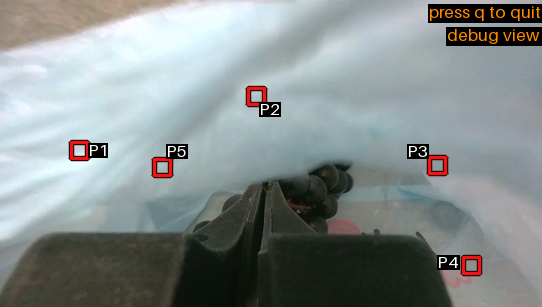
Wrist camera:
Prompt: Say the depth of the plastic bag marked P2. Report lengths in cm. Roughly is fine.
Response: 24

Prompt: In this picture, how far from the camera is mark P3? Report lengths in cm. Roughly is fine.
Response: 23

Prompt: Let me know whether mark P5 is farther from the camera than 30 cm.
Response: no

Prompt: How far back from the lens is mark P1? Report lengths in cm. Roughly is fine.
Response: 24

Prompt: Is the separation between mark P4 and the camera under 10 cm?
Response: no

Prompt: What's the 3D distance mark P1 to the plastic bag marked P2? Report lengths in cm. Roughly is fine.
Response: 16

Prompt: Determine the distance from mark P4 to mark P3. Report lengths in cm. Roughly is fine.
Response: 8

